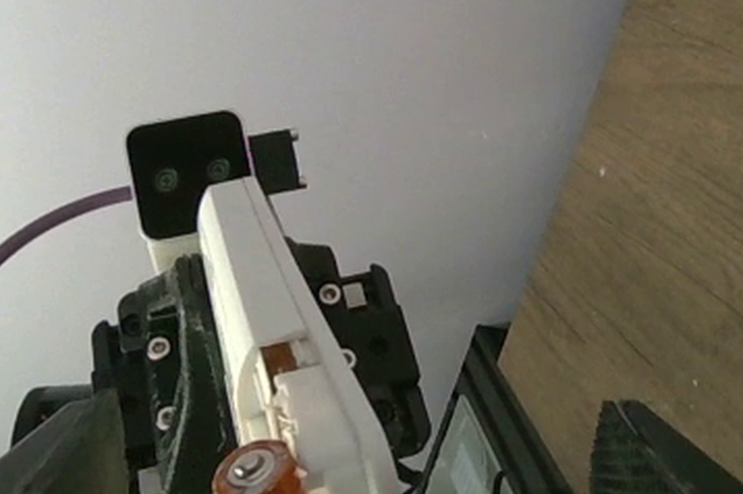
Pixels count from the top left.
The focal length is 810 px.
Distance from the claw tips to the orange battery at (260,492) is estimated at 1.7 cm.
